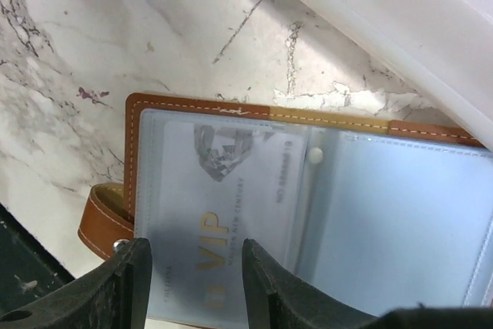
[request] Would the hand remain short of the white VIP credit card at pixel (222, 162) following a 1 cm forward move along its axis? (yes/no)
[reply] Yes.
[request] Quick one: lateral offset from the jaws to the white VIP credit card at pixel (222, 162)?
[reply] The side offset from the fingertips to the white VIP credit card at pixel (222, 162) works out to 0.4 in right.
